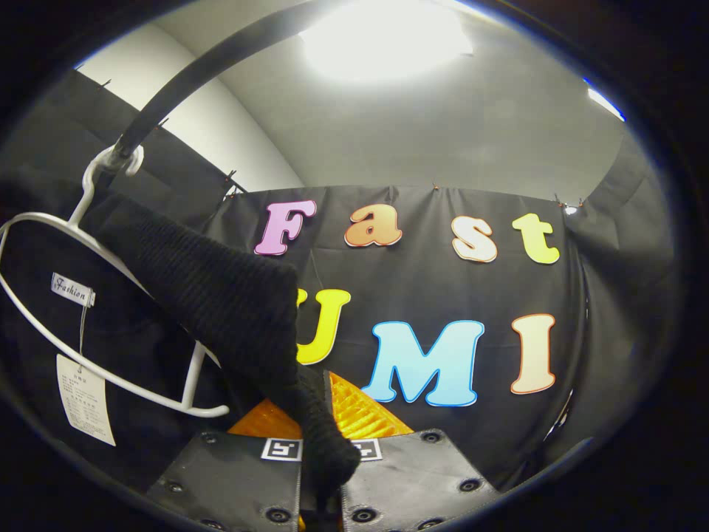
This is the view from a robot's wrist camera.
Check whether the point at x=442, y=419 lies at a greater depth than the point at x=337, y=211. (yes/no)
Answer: no
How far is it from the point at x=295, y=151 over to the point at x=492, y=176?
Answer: 214.6 centimetres
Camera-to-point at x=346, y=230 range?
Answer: 95.6 centimetres
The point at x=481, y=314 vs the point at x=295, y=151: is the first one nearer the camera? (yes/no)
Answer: yes
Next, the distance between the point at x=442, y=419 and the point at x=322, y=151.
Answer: 257.9 centimetres
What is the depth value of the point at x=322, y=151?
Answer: 222.1 centimetres
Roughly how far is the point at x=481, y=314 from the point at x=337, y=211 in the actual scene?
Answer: 73.9 centimetres
